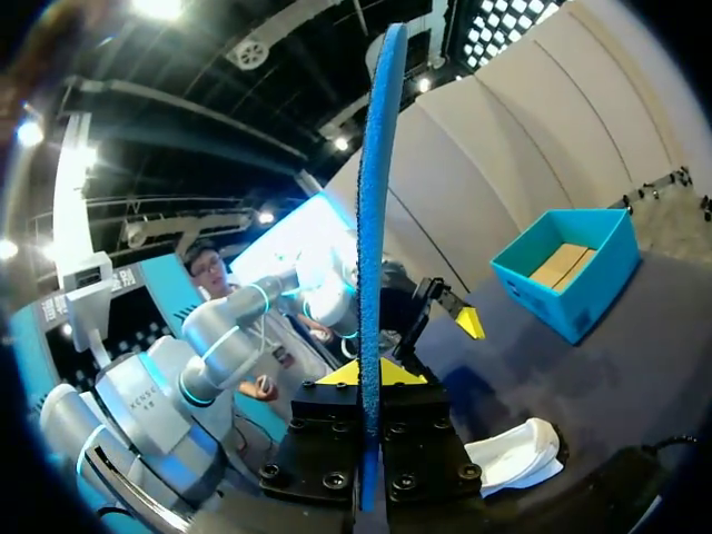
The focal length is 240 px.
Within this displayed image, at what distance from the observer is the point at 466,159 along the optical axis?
1556 mm

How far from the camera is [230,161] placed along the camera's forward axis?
4.029 metres

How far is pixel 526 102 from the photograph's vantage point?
1325 mm

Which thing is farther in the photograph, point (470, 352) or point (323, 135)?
point (323, 135)

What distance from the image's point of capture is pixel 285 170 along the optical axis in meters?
5.060

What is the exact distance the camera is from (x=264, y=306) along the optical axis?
0.563 meters

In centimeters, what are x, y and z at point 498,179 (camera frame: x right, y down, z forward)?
(99.8, -74.0, 154.9)

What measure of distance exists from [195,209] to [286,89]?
11.118 ft

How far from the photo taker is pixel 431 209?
1808 millimetres

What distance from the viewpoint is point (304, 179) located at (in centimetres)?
549.3

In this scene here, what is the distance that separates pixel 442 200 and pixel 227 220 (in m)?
5.392

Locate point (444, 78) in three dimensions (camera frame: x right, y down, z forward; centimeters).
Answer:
(185.0, -500.0, 424.2)

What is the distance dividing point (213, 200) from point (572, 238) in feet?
19.704

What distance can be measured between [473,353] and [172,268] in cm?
307.2

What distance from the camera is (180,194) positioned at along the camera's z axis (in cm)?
353.5

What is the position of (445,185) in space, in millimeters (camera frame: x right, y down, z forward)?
(577, -695, 1693)

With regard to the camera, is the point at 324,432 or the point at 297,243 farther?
the point at 297,243

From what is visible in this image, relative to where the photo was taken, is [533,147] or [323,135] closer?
[533,147]

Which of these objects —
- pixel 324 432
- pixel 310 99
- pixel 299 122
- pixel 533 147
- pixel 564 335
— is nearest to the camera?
pixel 324 432

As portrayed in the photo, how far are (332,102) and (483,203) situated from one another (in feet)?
15.364

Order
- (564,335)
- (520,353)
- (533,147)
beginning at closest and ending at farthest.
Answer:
(564,335)
(520,353)
(533,147)

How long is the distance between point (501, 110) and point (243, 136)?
471.0 cm

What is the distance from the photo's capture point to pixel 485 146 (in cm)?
151.7
